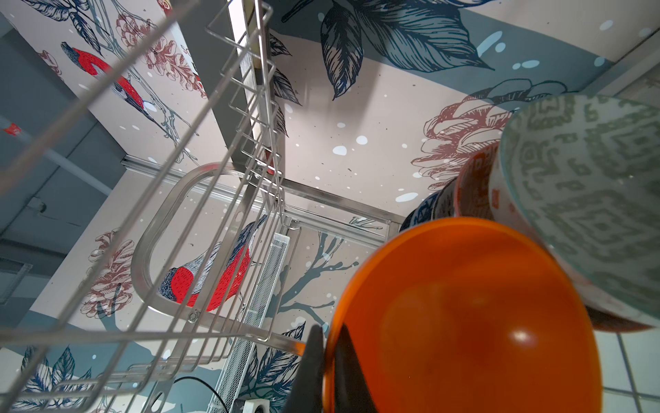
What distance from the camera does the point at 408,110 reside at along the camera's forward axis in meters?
0.379

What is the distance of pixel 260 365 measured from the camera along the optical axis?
648 mm

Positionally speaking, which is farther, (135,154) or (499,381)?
(135,154)

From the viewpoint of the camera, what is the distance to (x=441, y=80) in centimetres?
32.6

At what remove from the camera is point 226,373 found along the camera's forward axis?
1.982ft

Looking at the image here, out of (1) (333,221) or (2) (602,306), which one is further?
(1) (333,221)

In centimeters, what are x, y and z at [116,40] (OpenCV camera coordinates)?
(-39.6, -28.4, 43.2)

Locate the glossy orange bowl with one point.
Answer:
[464, 322]

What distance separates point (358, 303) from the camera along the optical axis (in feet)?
0.327

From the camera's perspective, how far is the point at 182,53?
0.416 metres

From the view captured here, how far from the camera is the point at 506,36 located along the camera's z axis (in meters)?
0.263

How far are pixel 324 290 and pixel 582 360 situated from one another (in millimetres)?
691

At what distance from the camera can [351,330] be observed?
0.333 ft

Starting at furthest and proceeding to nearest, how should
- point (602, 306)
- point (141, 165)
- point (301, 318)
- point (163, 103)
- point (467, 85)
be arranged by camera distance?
point (141, 165)
point (301, 318)
point (163, 103)
point (467, 85)
point (602, 306)

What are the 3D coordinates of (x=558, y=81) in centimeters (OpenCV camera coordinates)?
(27.7, -13.7, 27.8)

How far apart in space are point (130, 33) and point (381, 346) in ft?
1.952

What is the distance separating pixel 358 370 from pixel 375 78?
0.366 m

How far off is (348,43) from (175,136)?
547 millimetres
